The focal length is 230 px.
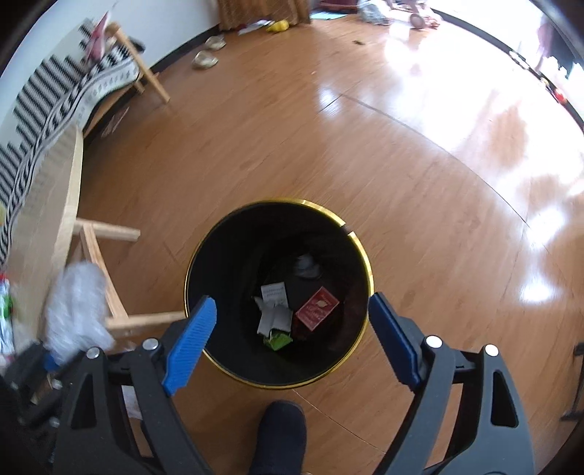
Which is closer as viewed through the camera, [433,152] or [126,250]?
[433,152]

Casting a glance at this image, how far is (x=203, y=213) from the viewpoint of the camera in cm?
63.1

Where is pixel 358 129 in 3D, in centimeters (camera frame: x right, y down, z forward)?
(20.8, -35.3, 64.1)

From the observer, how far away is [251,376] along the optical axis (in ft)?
0.793

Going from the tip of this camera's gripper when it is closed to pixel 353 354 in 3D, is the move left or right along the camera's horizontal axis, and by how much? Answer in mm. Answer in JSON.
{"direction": "right", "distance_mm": 136}

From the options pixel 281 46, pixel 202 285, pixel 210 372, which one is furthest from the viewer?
pixel 281 46

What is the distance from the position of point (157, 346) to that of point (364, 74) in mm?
1076

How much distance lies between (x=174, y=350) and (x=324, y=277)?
1.396ft

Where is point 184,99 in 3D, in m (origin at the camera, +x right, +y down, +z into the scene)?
(-0.568, -0.730, 0.901)

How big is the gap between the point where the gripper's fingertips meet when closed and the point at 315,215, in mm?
180

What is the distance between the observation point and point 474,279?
445 millimetres

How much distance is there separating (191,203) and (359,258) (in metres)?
0.577

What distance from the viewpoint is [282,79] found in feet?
2.631

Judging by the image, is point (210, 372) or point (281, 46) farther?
point (281, 46)

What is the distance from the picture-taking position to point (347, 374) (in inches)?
17.12

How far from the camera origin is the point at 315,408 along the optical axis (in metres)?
0.417

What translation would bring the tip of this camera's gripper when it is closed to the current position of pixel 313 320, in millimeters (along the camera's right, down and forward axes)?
(40, 132, 313)

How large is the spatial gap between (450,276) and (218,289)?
53.6 centimetres

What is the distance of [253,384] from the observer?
8.58 inches

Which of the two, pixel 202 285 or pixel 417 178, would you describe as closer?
pixel 202 285

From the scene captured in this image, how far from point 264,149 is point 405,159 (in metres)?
0.440

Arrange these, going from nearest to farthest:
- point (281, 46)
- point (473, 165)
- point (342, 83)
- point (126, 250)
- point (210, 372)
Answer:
point (210, 372)
point (473, 165)
point (126, 250)
point (342, 83)
point (281, 46)

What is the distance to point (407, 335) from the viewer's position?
70 millimetres

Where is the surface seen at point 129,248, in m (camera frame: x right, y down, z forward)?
(-0.591, 0.032, 0.650)

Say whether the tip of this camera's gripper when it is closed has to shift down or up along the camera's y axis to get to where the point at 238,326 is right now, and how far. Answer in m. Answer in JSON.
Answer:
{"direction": "down", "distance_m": 0.123}

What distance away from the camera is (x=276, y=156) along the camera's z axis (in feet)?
2.140

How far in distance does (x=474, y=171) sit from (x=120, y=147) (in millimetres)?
1640
